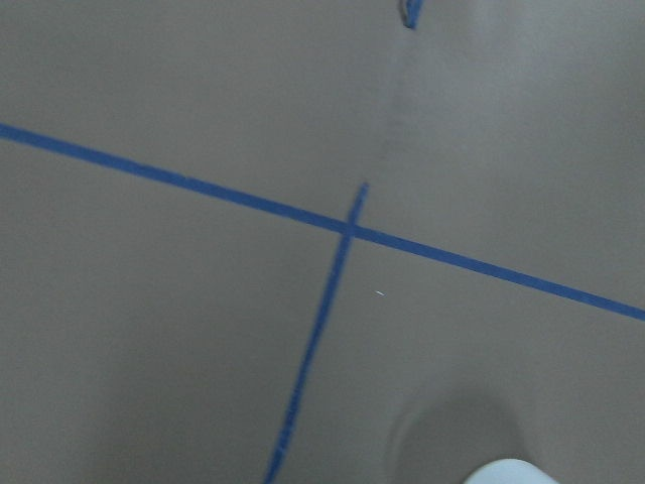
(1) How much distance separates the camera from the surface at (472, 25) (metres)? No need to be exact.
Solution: About 0.43 m
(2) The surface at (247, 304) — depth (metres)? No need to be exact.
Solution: About 0.37 m
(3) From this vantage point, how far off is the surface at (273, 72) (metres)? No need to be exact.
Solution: About 0.39 m
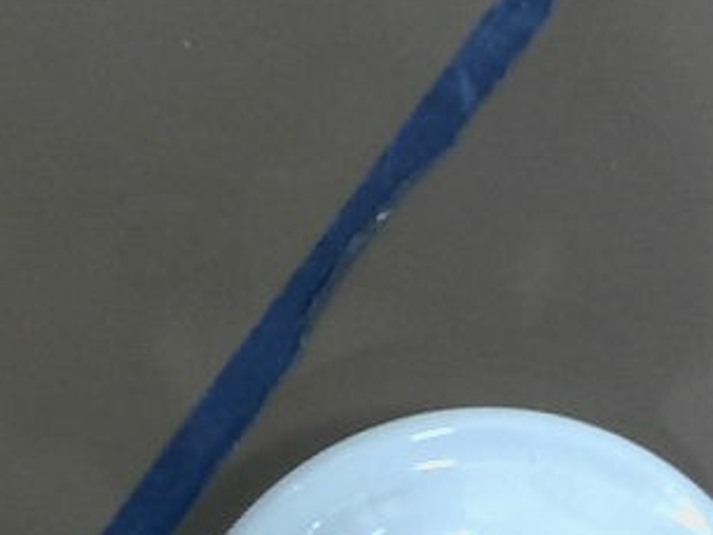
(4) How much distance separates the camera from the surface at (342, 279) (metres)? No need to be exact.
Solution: About 0.21 m
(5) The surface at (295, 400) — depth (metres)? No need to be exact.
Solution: About 0.21 m
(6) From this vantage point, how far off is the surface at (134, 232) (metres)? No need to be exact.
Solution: About 0.21 m
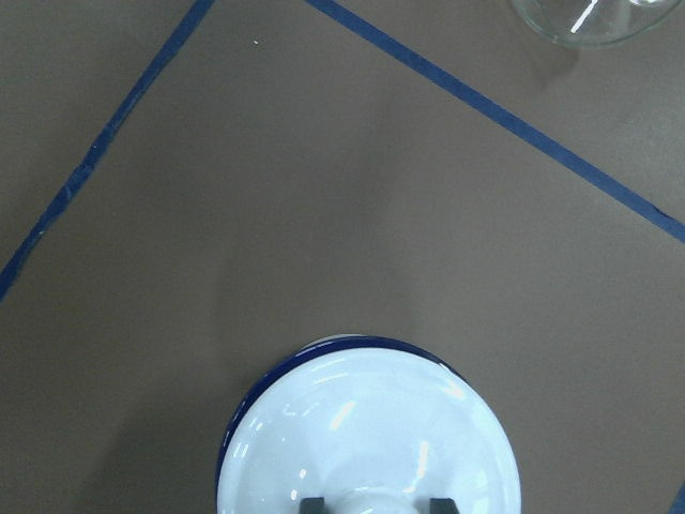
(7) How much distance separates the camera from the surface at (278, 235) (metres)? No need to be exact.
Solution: About 0.31 m
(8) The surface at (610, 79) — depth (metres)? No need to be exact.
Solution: About 0.32 m
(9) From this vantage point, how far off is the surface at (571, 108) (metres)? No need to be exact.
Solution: About 0.32 m
